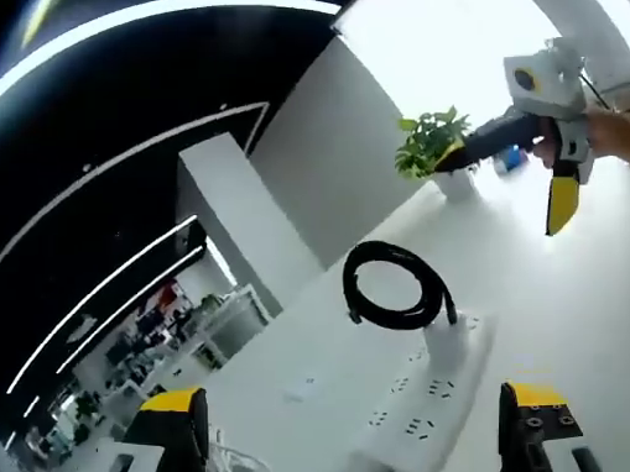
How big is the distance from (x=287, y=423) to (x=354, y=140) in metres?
2.71

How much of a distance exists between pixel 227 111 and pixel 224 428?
2994mm

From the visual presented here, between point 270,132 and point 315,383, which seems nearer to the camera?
point 315,383

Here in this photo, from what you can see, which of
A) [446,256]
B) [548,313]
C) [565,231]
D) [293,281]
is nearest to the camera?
[548,313]

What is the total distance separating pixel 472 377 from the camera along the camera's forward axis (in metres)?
0.19

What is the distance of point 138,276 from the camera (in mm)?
4660

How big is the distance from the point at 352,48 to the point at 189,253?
16.245ft

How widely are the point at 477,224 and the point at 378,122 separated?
213.3cm

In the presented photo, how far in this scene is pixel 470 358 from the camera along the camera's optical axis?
0.20 meters

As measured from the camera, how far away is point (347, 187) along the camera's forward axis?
303.0 cm

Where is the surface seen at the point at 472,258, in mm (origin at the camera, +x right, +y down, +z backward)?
(291, 36, -424)

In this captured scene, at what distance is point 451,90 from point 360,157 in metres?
1.21

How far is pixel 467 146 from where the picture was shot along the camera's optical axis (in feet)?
0.78

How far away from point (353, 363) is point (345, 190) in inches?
110.67

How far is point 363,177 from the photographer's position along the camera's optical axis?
2.81 meters

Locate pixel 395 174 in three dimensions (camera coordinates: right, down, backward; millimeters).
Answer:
(799, -638, -2533)

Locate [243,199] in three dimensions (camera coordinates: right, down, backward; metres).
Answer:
(-0.794, -0.412, -2.810)

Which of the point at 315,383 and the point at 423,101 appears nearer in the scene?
the point at 315,383

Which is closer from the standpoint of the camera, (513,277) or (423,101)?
(513,277)

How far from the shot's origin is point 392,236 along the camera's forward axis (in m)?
0.99

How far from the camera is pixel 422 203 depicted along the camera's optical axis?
1.25 meters

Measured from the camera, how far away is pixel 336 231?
11.562ft

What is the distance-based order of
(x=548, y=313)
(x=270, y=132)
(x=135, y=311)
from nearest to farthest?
(x=548, y=313), (x=270, y=132), (x=135, y=311)
